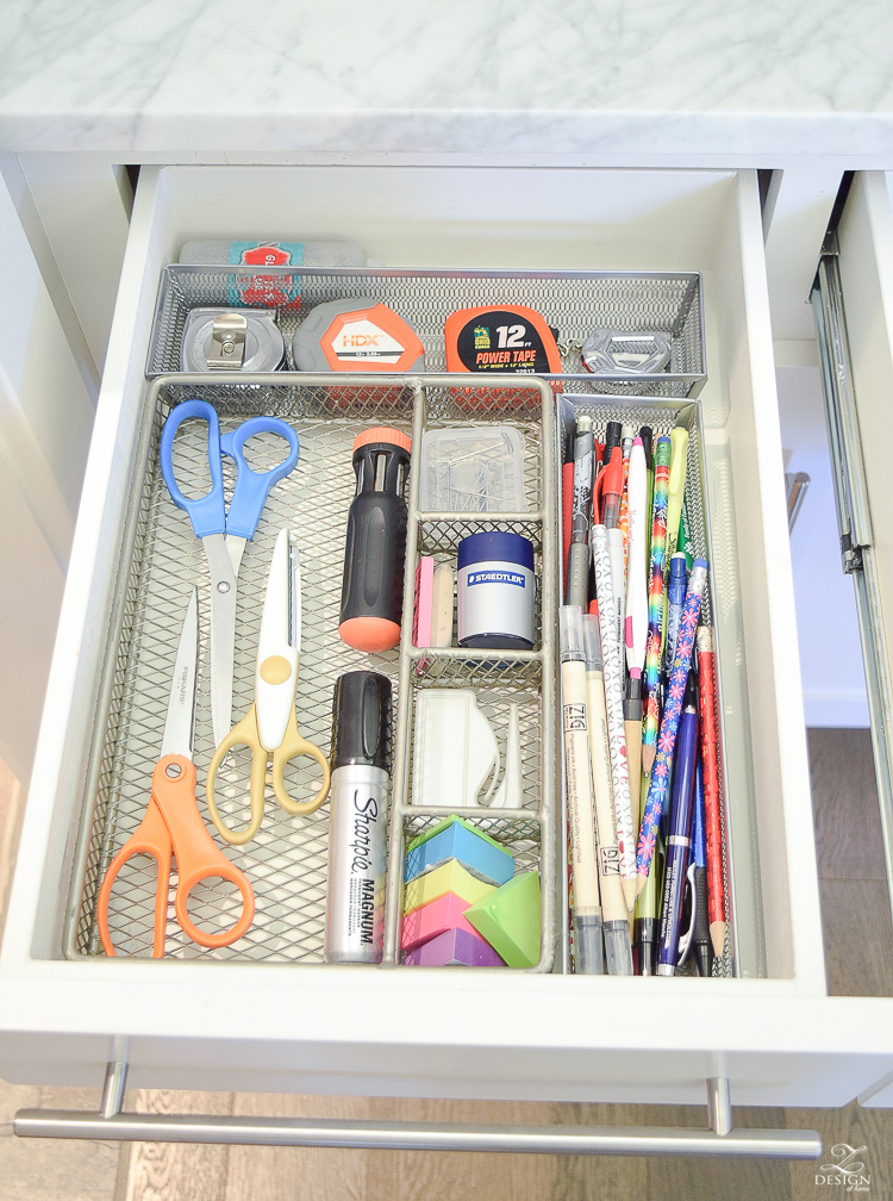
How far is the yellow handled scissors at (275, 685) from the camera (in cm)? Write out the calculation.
Edges: (284, 527), (284, 809)
Physical size across the line of sight ≈ 17.0 cm
Apparent size = 809 − 527 = 282 px
Focal length ≈ 1010 px
Depth = focal length × physical size / apparent size = 1010 × 17.0 / 282 = 60.9 cm
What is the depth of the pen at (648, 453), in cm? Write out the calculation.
Edges: (645, 425), (648, 542)
Physical size across the line of sight ≈ 8.3 cm
Apparent size = √((648 − 645)² + (542 − 425)²) = 117 px
Depth = focal length × physical size / apparent size = 1010 × 8.3 / 117 = 71.6 cm
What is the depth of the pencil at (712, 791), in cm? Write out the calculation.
Edges: (704, 627), (719, 958)
Physical size across the line of sight ≈ 19.9 cm
Apparent size = √((719 − 704)² + (958 − 627)²) = 331 px
Depth = focal length × physical size / apparent size = 1010 × 19.9 / 331 = 60.7 cm
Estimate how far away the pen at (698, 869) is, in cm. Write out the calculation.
Edges: (698, 764), (698, 975)
Physical size across the line of sight ≈ 12.0 cm
Apparent size = 975 − 764 = 211 px
Depth = focal length × physical size / apparent size = 1010 × 12.0 / 211 = 57.4 cm
